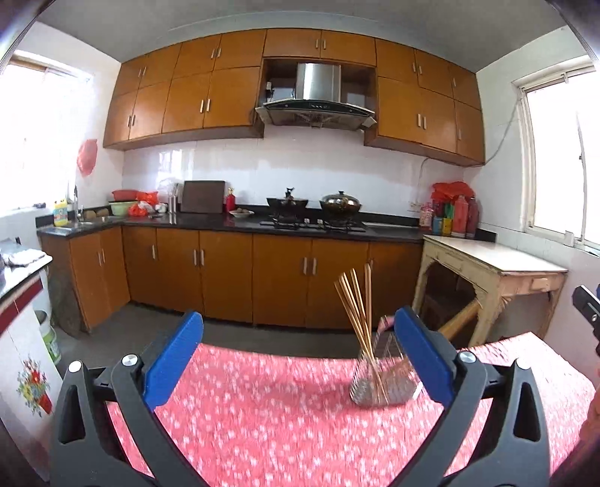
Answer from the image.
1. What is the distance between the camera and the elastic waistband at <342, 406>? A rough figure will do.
not in this picture
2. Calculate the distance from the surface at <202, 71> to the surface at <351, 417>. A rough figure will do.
about 2.2 m
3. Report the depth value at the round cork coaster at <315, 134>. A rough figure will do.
round cork coaster not found
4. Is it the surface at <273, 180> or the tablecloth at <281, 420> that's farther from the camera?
the surface at <273, 180>
